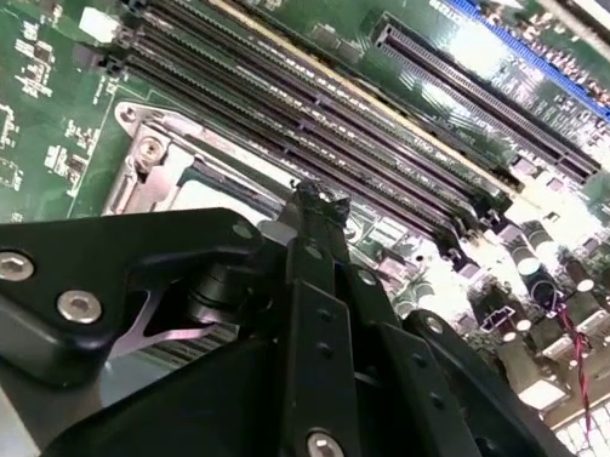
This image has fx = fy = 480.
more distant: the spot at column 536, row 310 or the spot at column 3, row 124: the spot at column 536, row 310
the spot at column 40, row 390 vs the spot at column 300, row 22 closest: the spot at column 40, row 390
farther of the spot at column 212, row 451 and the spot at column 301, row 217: the spot at column 301, row 217
